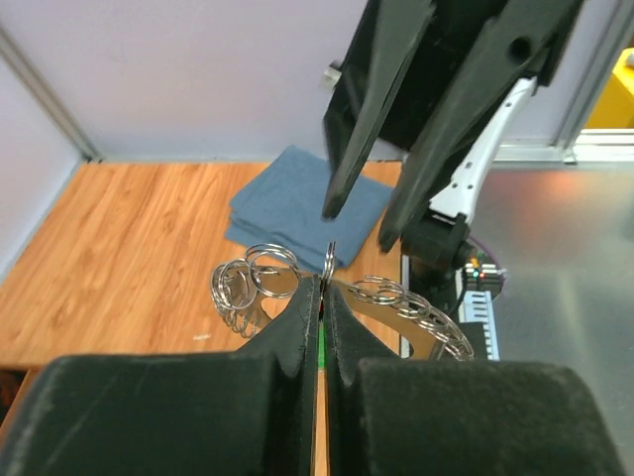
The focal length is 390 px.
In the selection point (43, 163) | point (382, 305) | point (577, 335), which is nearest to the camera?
point (382, 305)

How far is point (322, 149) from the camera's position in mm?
831

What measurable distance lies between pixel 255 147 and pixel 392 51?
2.479 feet

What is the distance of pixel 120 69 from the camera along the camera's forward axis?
0.726m

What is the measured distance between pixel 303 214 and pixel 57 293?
44.8 cm

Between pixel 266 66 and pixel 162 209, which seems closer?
pixel 266 66

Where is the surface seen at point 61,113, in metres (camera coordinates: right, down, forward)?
(-0.556, -0.272, 0.813)

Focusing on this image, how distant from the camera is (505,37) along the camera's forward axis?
0.125 meters

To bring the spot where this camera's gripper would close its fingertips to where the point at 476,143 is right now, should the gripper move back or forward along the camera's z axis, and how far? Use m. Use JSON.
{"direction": "forward", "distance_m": 0.319}

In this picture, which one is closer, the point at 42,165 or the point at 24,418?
the point at 24,418

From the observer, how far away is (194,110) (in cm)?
78.5

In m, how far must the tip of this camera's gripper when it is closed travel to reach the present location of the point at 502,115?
0.412

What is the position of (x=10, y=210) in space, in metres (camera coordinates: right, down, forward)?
(-0.600, -0.059, 0.733)

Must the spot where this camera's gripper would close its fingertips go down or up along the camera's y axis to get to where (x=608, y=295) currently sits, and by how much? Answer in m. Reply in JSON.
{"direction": "down", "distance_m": 0.059}

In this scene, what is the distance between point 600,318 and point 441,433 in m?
0.637

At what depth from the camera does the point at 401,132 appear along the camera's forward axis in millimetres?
181

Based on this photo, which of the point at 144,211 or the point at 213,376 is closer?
the point at 213,376

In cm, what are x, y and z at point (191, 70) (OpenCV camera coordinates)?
(-24.4, -31.6, 71.2)

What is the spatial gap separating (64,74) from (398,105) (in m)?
0.829

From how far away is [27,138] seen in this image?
0.764 m

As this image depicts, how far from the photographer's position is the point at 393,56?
0.127 metres

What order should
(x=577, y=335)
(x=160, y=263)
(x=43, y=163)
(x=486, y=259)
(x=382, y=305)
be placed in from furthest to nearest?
1. (x=43, y=163)
2. (x=160, y=263)
3. (x=486, y=259)
4. (x=577, y=335)
5. (x=382, y=305)

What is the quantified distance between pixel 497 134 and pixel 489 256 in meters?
0.211

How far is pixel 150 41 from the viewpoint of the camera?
26.50 inches

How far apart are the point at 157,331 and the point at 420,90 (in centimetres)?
56.6

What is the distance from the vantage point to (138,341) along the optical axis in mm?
594

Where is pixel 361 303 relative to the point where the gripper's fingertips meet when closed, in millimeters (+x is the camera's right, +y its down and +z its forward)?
(18, 9, 24)
